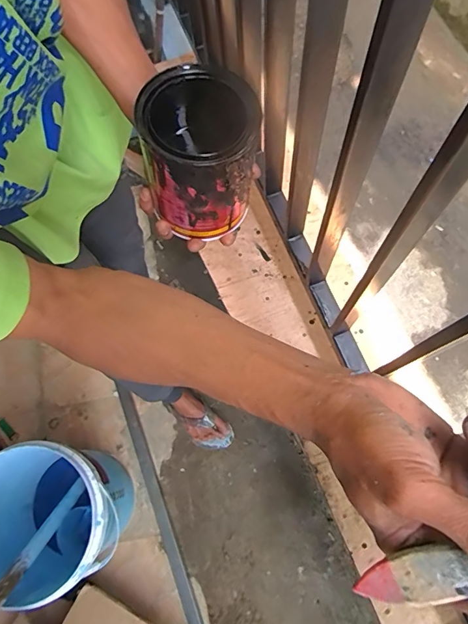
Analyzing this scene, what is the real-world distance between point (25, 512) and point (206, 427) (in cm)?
51.6

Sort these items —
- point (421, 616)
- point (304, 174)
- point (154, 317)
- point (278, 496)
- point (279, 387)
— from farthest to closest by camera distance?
1. point (278, 496)
2. point (421, 616)
3. point (304, 174)
4. point (154, 317)
5. point (279, 387)

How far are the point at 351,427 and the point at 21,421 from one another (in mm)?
1282

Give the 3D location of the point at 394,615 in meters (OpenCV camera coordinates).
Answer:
(0.257, 0.488, 0.660)

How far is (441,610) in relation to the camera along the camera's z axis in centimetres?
65.8

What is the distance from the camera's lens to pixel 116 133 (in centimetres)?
58.0

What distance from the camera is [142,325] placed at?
1.062 feet

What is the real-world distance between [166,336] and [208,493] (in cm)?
99.7

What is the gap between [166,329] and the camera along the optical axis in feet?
1.022

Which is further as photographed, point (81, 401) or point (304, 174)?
point (81, 401)

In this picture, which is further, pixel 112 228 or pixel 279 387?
pixel 112 228

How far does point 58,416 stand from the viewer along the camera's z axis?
1.251 meters

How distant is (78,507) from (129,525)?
15.3 centimetres

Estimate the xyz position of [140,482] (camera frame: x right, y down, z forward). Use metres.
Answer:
(-0.272, 0.494, 1.185)

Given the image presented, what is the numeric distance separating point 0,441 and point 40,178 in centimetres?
110.6

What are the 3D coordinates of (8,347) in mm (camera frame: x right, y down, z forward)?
(-734, 116, 1335)

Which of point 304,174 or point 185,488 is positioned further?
point 185,488

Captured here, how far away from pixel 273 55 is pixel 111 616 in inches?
46.47

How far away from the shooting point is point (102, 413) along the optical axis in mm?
1267

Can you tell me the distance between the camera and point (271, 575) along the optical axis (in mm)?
1093

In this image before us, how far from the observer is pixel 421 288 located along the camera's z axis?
57.19 inches

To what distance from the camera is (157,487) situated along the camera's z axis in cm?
115.9

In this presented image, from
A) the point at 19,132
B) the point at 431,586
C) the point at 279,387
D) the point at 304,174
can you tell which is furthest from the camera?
the point at 304,174
